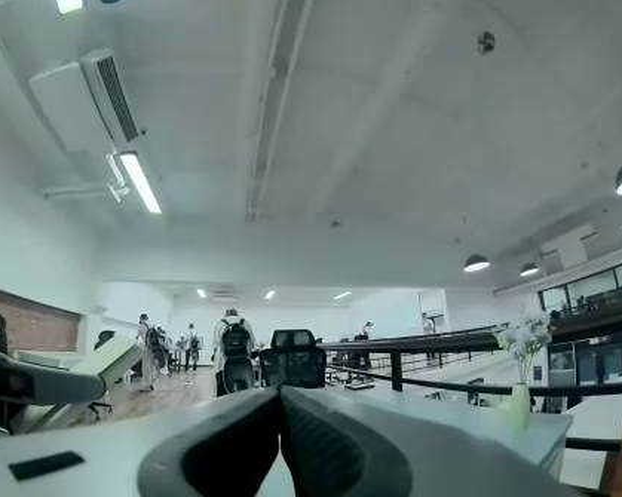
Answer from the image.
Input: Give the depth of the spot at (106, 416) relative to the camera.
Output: about 1.57 m
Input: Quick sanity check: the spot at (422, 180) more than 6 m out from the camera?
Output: no
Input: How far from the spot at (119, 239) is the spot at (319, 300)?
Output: about 4.56 m
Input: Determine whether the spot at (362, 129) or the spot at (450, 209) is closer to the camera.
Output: the spot at (362, 129)
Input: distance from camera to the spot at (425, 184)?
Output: about 3.79 m
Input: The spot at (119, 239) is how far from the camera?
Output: about 3.33 m
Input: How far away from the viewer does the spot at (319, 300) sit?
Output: about 5.35 m
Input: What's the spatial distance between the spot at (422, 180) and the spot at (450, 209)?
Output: about 1.28 m
